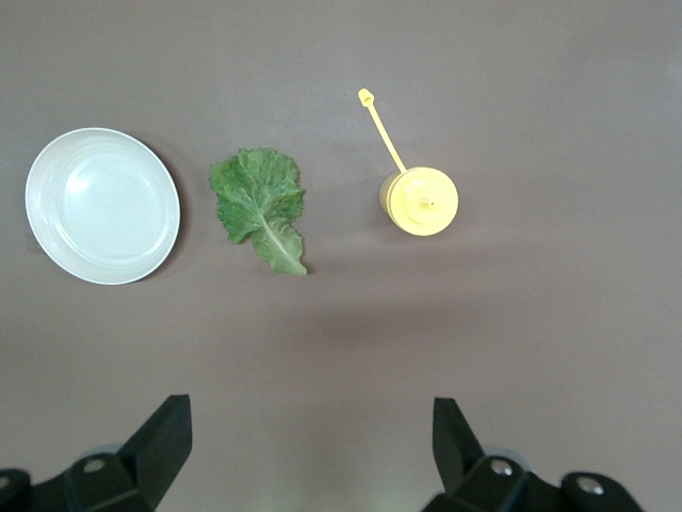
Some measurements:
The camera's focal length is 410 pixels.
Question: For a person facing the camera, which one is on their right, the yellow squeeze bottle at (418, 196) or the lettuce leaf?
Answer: the lettuce leaf

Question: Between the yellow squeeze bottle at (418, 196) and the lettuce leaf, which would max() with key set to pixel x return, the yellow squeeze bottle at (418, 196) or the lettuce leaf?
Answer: the yellow squeeze bottle

